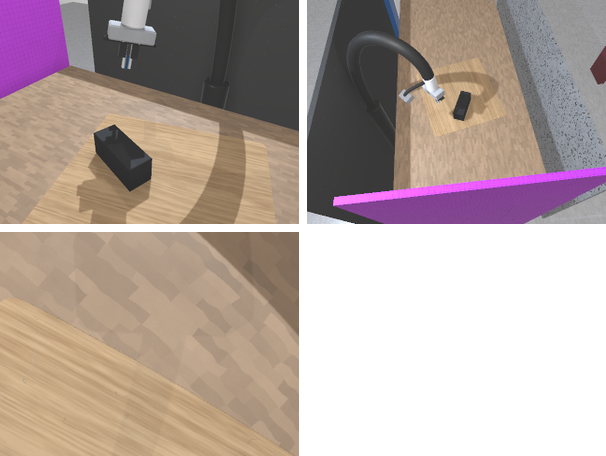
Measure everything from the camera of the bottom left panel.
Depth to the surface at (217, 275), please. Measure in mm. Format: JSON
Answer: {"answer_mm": 285}
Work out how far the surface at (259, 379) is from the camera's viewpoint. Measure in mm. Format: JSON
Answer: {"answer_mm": 302}
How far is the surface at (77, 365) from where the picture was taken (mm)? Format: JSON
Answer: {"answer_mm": 291}
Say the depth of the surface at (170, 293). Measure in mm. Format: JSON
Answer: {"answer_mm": 286}
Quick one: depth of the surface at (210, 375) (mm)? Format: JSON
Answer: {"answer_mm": 299}
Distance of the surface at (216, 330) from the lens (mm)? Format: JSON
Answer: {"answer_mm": 293}
